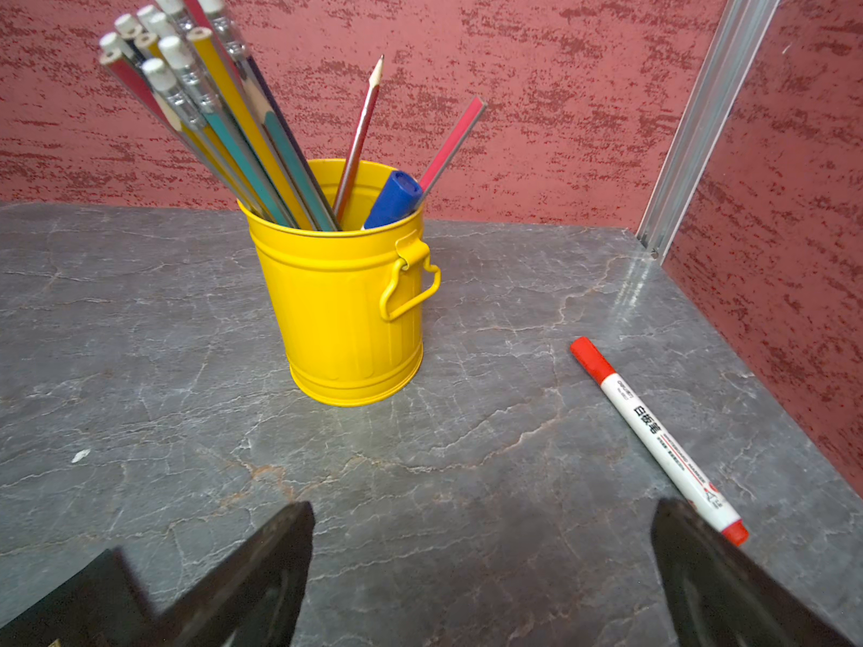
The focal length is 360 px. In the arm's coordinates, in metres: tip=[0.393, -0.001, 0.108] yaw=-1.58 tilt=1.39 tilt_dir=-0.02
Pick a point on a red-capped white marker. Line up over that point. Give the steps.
Red-capped white marker: pixel (659, 442)
Spot straight below the gripper: (463, 643)
Error right in the image ≈ 0.115 m
Error up in the image ≈ 0.089 m
Image right, in the arm's axes = (cos(yaw), sin(yaw)) = (cos(-1.58), sin(-1.58)) = (-0.009, -1.000)
Image up, in the arm's axes = (-sin(yaw), cos(yaw)) = (1.000, -0.009)
Move = error right × image right + error up × image up = 0.115 × (-0.009, -1.000) + 0.089 × (1.000, -0.009) = (0.088, -0.116) m
New position = tip + move = (0.393, -0.001) + (0.088, -0.116) = (0.481, -0.117) m
Distance to move = √(0.088² + (-0.116)²) = 0.146 m
Already lined up (within 0.02 m)? 0.146 ≥ 0.02, so no
